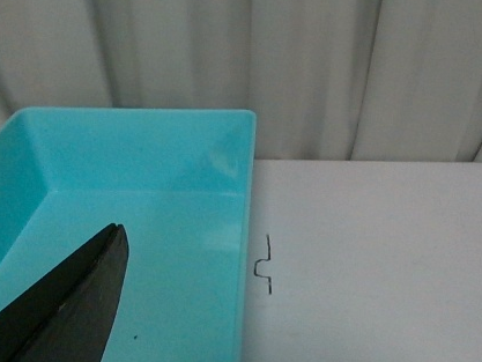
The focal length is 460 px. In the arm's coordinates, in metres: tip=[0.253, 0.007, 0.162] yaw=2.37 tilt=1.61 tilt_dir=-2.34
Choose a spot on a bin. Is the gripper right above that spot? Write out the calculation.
Bin: pixel (126, 116)
Spot straight below the gripper: below the picture
Error right in the picture: about -0.144 m
Error up in the picture: about 0.339 m
Picture right, in the arm's axes = (cos(yaw), sin(yaw)) = (cos(2.37), sin(2.37)) = (-0.717, 0.697)
Picture up, in the arm's axes = (-sin(yaw), cos(yaw)) = (-0.697, -0.717)
Move = error right * picture right + error up * picture up = -0.144 * (-0.717, 0.697) + 0.339 * (-0.697, -0.717) = (-0.133, -0.343) m
New position = tip + move = (0.253, 0.007) + (-0.133, -0.343) = (0.120, -0.336) m
Distance to move = sqrt((-0.133)^2 + (-0.343)^2) = 0.368 m
Lined up (within 0.02 m)? 0.368 >= 0.02, so no
